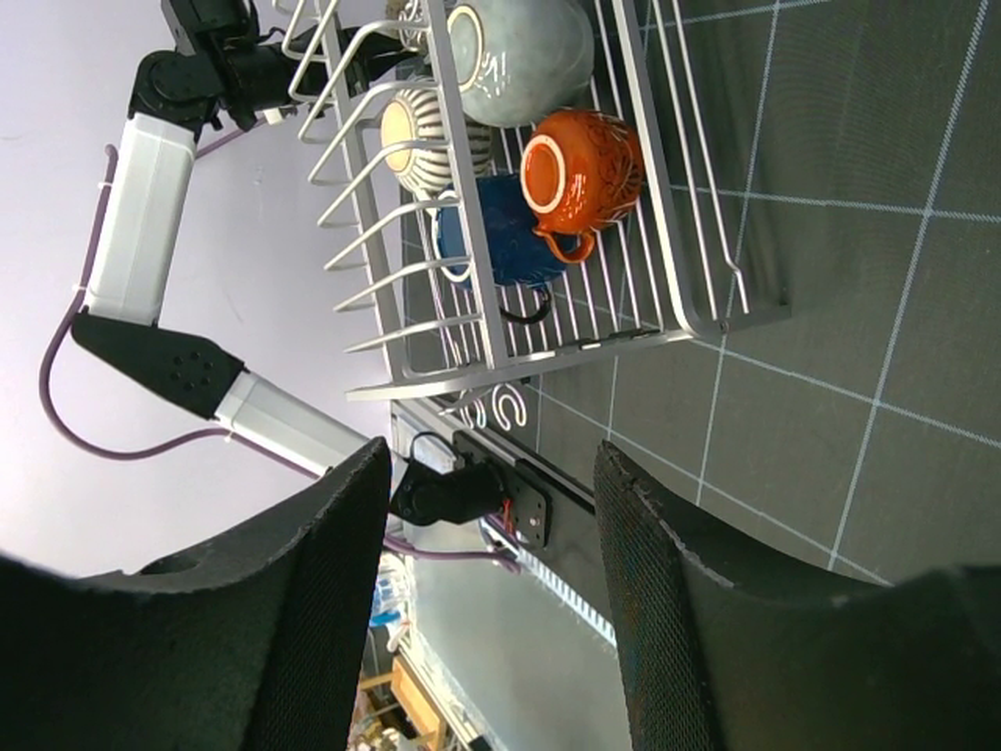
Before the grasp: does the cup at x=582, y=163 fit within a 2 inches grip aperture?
No.
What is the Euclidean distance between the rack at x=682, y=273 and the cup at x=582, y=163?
4.1 inches.
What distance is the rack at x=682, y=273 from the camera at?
13.6 inches.
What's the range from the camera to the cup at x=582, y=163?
15.4 inches.
